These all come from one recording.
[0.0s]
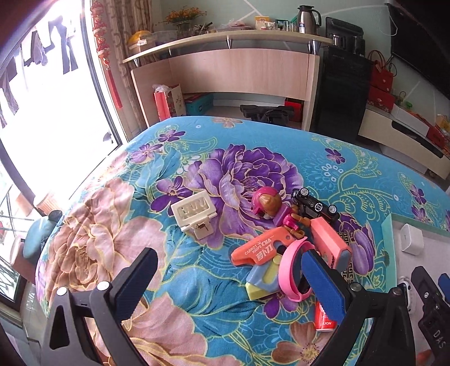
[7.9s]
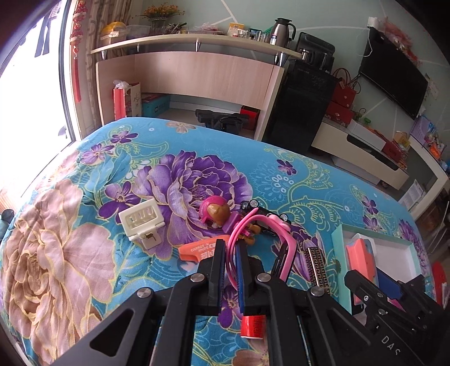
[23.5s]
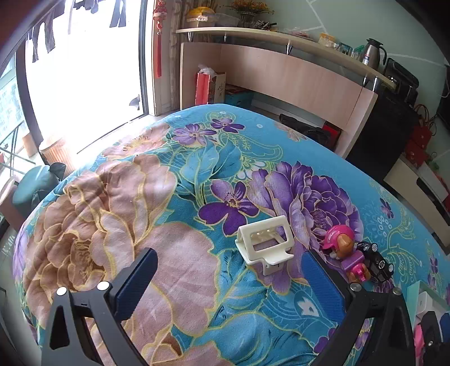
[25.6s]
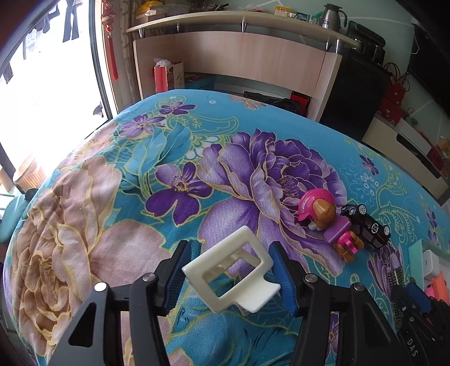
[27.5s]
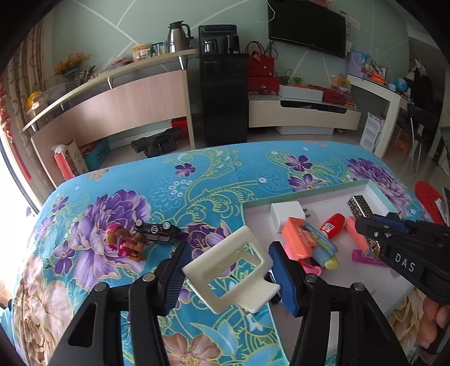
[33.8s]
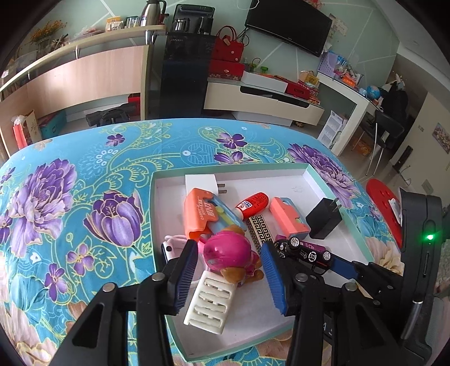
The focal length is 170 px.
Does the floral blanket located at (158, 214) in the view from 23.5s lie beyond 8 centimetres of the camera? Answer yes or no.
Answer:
Yes.
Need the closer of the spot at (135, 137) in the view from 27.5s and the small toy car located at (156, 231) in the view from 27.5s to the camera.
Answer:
The small toy car located at (156, 231) in the view from 27.5s.
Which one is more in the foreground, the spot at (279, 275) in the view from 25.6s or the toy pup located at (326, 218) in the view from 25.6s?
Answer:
The spot at (279, 275) in the view from 25.6s.
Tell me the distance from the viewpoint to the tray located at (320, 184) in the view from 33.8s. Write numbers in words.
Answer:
Thirty centimetres.
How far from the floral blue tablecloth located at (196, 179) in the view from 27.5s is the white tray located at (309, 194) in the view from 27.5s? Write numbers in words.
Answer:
Twenty centimetres.
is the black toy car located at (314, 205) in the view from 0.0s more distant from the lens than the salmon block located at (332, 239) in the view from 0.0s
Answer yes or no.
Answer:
Yes.
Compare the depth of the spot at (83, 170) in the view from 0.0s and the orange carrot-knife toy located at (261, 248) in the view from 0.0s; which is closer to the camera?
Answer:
The orange carrot-knife toy located at (261, 248) in the view from 0.0s.
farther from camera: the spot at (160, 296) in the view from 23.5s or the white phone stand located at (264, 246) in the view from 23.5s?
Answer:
The white phone stand located at (264, 246) in the view from 23.5s.
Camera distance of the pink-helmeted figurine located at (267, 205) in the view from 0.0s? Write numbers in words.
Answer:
Twenty centimetres.
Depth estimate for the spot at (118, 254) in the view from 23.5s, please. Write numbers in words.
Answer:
Fourteen centimetres.
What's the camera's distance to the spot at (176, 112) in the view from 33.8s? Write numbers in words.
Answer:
One hundred twelve centimetres.
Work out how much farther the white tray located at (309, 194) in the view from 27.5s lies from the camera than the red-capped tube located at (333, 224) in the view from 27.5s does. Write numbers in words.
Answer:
Five centimetres.
